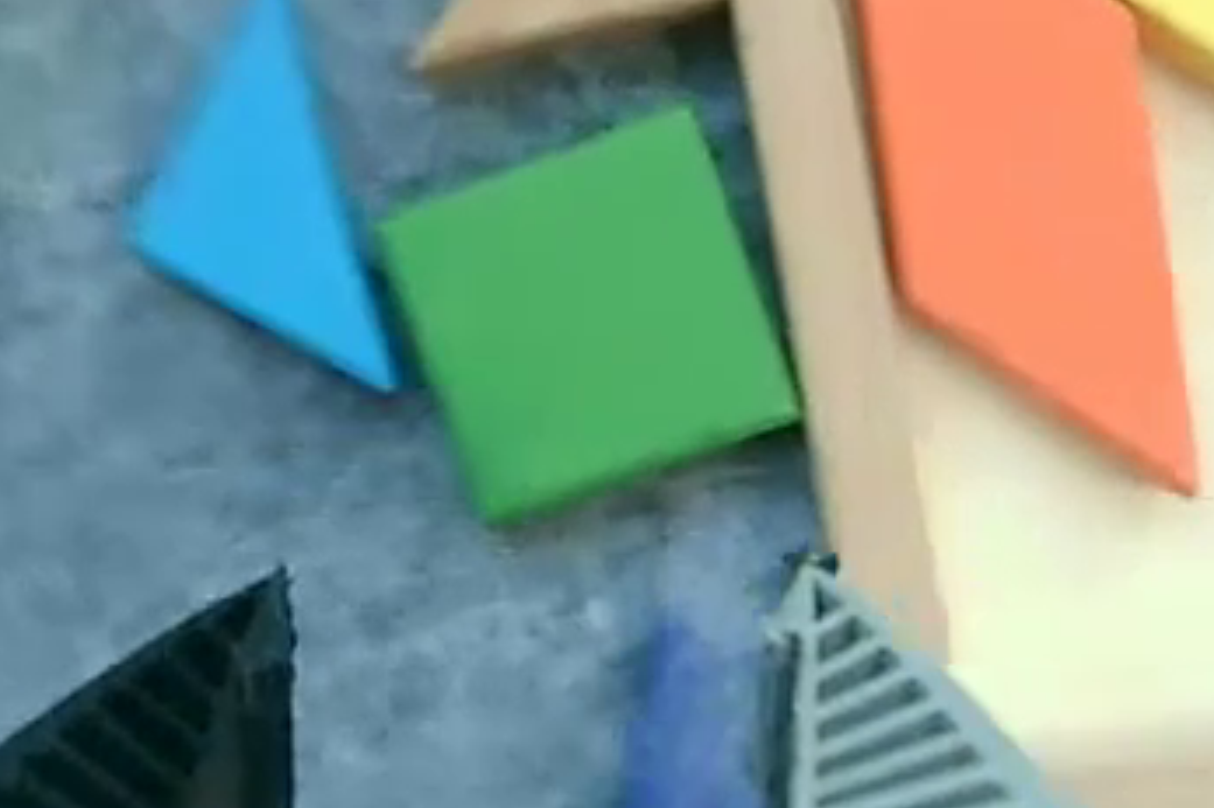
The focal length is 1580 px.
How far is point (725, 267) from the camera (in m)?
0.163
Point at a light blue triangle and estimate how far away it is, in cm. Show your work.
Position in the image: (243, 218)
Edge pixels: (133, 238), (335, 181)
Apparent size = sqrt((335 - 133)^2 + (238 - 181)^2) = 210 px
Real size: about 2.4 cm
Depth = focal length * real size / apparent size = 1580 * 2.4 / 210 = 18.1 cm
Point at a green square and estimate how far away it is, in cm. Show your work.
Position in the image: (593, 334)
Edge pixels: (431, 378), (745, 260)
Apparent size = sqrt((745 - 431)^2 + (378 - 260)^2) = 335 px
Real size: about 3.5 cm
Depth = focal length * real size / apparent size = 1580 * 3.5 / 335 = 16.5 cm
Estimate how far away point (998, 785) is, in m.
0.097
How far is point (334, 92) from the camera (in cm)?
17.9
